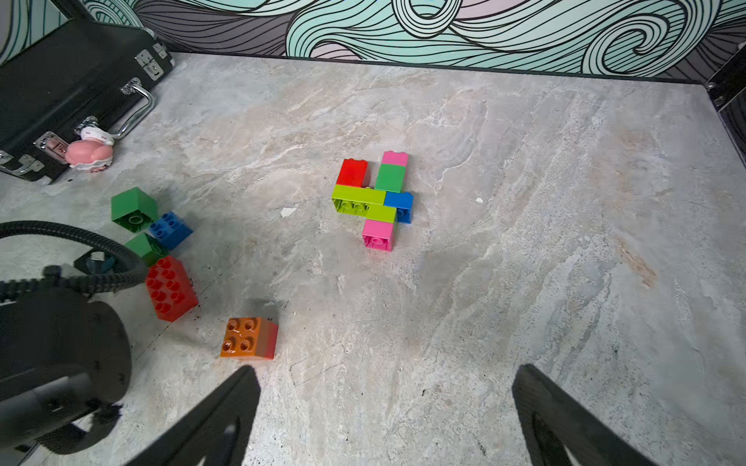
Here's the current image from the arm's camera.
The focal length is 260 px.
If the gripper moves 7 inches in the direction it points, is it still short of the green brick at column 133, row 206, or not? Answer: Yes
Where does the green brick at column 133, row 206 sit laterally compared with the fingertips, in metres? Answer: 0.313 metres left
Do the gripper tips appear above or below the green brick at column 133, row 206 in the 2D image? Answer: Below
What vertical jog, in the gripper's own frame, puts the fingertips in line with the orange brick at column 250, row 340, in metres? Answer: 0.099 metres down
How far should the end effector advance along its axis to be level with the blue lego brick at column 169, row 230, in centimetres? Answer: 22.2 centimetres
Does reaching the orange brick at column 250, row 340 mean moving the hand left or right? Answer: Left
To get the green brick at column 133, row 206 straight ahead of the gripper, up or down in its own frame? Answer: Down
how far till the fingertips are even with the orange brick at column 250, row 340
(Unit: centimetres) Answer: 10.4 centimetres
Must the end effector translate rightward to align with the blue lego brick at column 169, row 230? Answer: No
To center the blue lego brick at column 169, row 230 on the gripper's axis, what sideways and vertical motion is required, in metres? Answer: 0.261 metres left / 0.055 metres down
